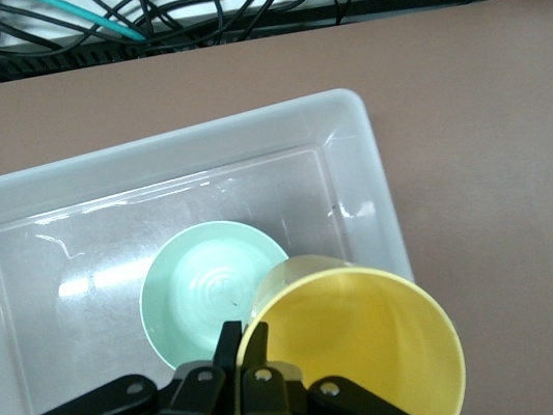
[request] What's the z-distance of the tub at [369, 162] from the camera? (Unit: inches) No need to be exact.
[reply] 10 in.
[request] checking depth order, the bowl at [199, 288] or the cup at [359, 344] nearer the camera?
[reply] The cup.
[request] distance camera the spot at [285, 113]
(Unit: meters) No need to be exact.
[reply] 0.26 m.
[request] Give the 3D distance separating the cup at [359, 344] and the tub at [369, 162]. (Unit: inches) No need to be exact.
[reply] 5 in.
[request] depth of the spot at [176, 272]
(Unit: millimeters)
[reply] 341 mm.
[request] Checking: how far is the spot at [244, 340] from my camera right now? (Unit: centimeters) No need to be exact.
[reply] 14 cm.
